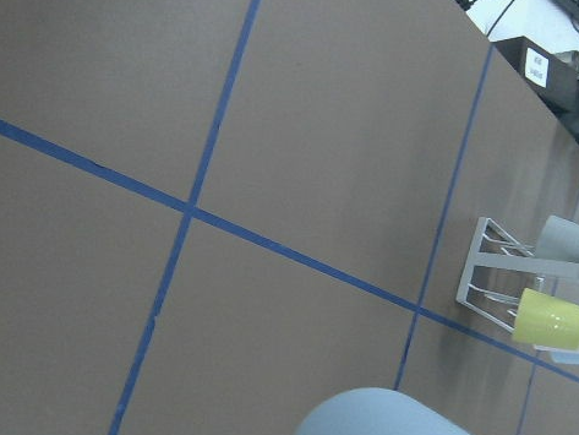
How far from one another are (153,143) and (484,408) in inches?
27.93

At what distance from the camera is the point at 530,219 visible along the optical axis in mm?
978

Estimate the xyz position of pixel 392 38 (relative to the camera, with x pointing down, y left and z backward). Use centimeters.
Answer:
(-21.3, -12.2, -70.3)

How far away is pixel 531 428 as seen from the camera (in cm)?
104.5

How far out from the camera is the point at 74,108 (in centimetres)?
44.0

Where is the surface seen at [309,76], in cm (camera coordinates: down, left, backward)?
(-14.8, -2.0, -61.2)

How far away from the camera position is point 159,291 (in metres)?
0.499

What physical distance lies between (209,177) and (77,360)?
200mm

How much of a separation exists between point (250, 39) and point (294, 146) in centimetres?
11.5

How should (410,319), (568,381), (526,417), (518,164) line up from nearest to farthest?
(410,319), (518,164), (526,417), (568,381)

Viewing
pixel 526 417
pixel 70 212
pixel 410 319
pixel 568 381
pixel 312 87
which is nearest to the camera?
pixel 70 212

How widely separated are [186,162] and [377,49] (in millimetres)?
298

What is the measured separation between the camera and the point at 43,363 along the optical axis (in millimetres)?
429

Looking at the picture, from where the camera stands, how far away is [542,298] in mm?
777

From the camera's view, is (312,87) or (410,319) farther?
(410,319)

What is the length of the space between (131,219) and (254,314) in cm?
16.9

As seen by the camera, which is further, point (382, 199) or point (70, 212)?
point (382, 199)

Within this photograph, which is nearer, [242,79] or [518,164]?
[242,79]

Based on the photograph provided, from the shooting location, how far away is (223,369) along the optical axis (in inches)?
21.73

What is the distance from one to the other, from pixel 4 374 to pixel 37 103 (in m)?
0.205

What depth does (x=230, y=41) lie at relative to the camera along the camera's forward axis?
54.0 centimetres

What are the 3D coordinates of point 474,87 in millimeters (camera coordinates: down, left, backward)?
(-182, -259, -832)

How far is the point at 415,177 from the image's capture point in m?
0.750
